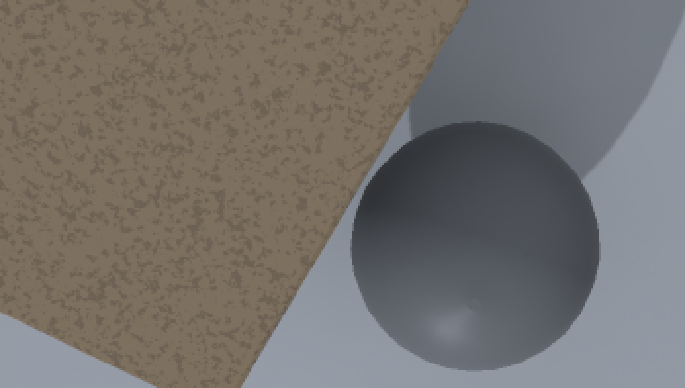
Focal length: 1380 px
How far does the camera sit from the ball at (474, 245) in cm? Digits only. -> 21.7
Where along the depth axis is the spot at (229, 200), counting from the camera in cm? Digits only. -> 18.6
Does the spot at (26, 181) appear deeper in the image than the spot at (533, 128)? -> no
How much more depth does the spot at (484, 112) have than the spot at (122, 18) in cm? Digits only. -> 7.3
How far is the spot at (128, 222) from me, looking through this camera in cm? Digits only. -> 18.9
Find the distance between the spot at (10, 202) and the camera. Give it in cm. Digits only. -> 18.9
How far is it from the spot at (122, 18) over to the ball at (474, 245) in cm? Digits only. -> 6.9
